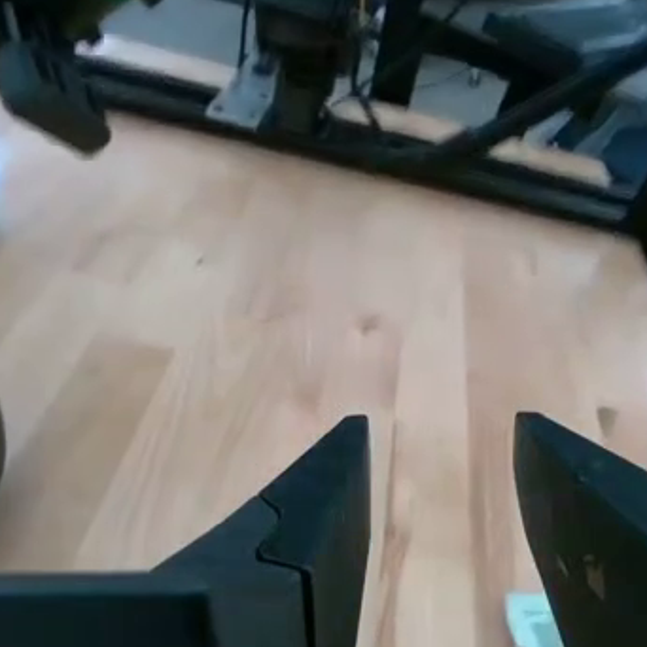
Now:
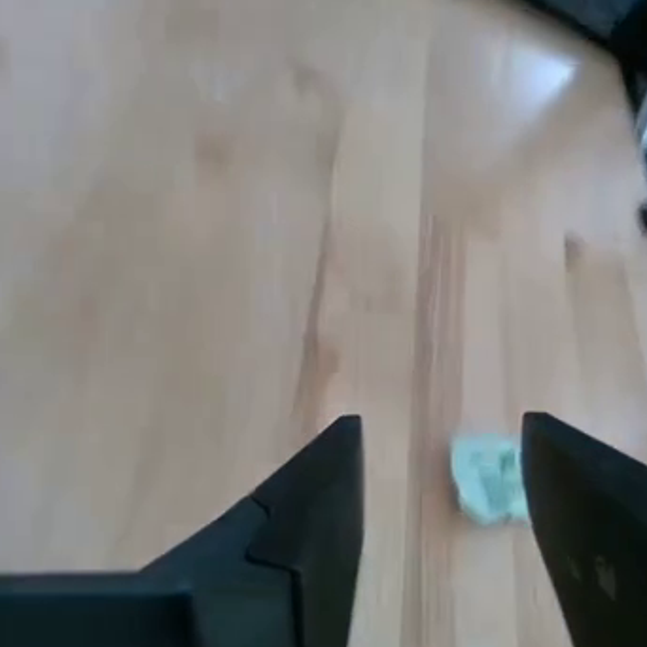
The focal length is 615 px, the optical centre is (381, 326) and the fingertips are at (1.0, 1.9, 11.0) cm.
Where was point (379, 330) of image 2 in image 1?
[441, 515]
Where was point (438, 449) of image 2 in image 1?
[496, 605]
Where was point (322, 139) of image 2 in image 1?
[385, 364]
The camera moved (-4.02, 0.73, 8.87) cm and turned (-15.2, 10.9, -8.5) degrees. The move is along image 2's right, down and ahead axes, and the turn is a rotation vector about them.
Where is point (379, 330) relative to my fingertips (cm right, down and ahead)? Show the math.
Match in image 1: (441, 515)
Lens distortion: small
Corrected for the turn = (441, 515) rotated by (15.2, -10.9, 8.5) degrees = (308, 345)
Parallax in x = 308 - 379 = -71 px
Pixels from centre = 308 - 381 = -73 px
Depth = (focal length * move right - pixels from centre * move ahead) / parallax = (615 * (-4.02) - (-73) * 8.87) / (-71) = (-2472.3 - (-647.51)) / (-71) = -1824.79 / (-71) = 25.7 cm
Right of the camera = (x - centre x) * depth / focal length = (379 - 381) * 25.7 / 615 = -0.1 cm
Down from the camera = (y - centre y) * depth / focal length = (330 - 326) * 25.7 / 615 = 0.2 cm
Offset = (right, down, depth) - fingertips = (-0.1, 0.2, 25.7) - (1.0, 1.9, 11.0) = (-1.1, -1.7, 14.7) cm
Is that point where the fingertips would close? no
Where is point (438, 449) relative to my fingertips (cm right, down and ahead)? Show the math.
Match in image 1: (496, 605)
Lens distortion: small
Corrected for the turn = (496, 605) rotated by (15.2, -10.9, 8.5) degrees = (346, 428)
Parallax in x = 346 - 438 = -92 px
Pixels from centre = 346 - 381 = -35 px
Depth = (focal length * move right - pixels from centre * move ahead) / parallax = (615 * (-4.02) - (-35) * 8.87) / (-92) = (-2472.3 - (-310.45)) / (-92) = -2161.85 / (-92) = 23.5 cm
Right of the camera = (x - centre x) * depth / focal length = (438 - 381) * 23.5 / 615 = 2.2 cm
Down from the camera = (y - centre y) * depth / focal length = (449 - 326) * 23.5 / 615 = 4.7 cm
Offset = (right, down, depth) - fingertips = (2.2, 4.7, 23.5) - (1.0, 1.9, 11.0) = (1.2, 2.8, 12.5) cm
Is that point where the fingertips would close? no
